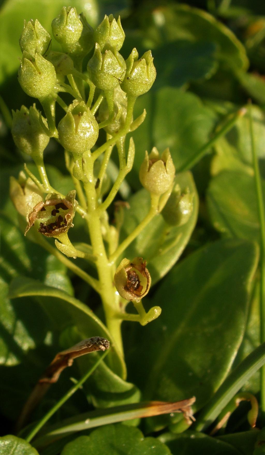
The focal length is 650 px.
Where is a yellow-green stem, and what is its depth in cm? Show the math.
Pixel: (101, 257)
Edges: (86, 154), (121, 352)
Size in the image = √((121 - 86)² + (352 - 154)²) = 201 px
Actual size ≈ 2.6 cm
Distance = focal length · actual size / size in the image = 650 · 2.6 / 201 = 8.4 cm
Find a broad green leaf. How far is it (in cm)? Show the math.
Pixel: (196, 324)
Edges: (159, 399), (238, 239)
Size in the image = √((238 - 159)² + (399 - 239)²) = 178 px
Actual size ≈ 2.6 cm
Distance = focal length · actual size / size in the image = 650 · 2.6 / 178 = 9.5 cm
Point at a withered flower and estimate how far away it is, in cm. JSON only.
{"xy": [52, 213], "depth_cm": 7.4}
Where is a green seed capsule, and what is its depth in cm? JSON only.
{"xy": [138, 73], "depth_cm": 7.1}
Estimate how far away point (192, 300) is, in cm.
9.7
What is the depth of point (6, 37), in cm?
12.7
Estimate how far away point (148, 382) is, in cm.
9.4
